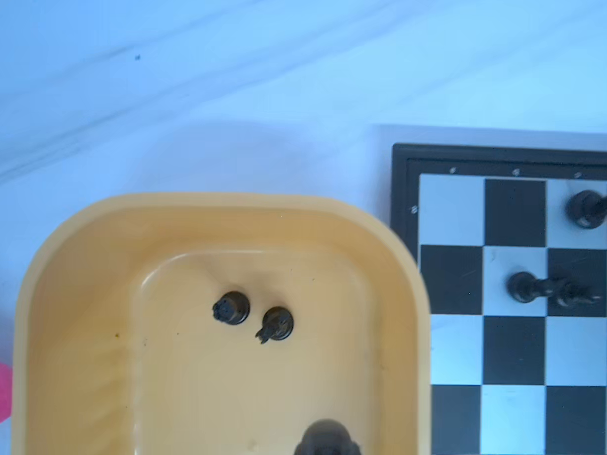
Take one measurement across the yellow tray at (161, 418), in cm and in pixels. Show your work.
Physical size ≈ 16.2 cm
Edge pixels: (14, 386), (429, 386)
Size in the image = 429 - 14 = 415 px
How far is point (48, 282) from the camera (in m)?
0.134
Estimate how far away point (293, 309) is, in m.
0.196
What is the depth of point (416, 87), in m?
0.205
